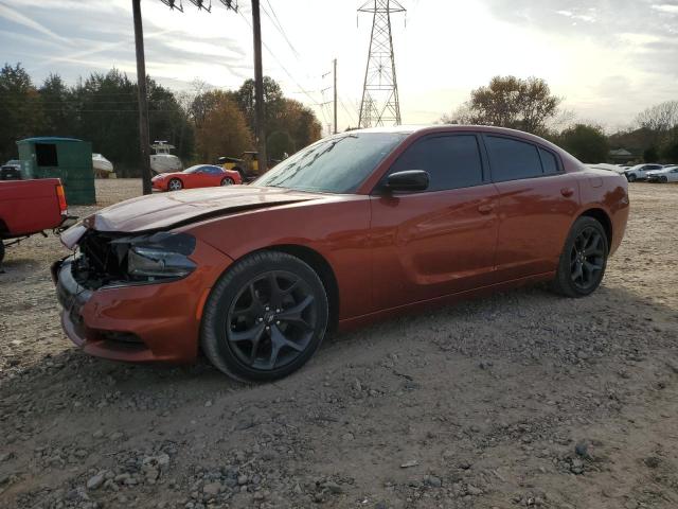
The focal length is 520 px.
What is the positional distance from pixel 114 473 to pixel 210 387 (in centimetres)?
82

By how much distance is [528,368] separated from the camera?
3316 millimetres

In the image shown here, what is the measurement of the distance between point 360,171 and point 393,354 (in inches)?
49.8

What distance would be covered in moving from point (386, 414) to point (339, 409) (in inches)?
9.8

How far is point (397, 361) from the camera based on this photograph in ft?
11.1

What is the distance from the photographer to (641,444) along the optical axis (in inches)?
97.7

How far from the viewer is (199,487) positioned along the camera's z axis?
2176 mm

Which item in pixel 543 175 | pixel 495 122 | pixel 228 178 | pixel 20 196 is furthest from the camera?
pixel 495 122

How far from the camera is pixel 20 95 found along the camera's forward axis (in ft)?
177

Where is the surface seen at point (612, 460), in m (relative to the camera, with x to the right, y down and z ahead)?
(1.23, 0.93, 2.36)

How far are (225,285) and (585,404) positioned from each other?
2.06m

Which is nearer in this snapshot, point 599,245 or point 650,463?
point 650,463

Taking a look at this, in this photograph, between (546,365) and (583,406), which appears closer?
(583,406)

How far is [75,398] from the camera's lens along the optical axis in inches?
116

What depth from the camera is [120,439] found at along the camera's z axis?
2543 millimetres

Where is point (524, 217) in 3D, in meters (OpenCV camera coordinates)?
(1.48, -0.29, 4.18)

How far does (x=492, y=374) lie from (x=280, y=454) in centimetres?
148

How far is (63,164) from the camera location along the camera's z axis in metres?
16.6

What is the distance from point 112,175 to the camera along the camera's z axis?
5175 centimetres

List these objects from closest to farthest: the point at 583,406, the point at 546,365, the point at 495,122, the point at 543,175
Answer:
the point at 583,406 → the point at 546,365 → the point at 543,175 → the point at 495,122

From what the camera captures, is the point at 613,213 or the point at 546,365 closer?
the point at 546,365

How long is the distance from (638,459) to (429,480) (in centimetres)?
98

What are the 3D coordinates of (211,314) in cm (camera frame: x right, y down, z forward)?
(-69, 32, 282)
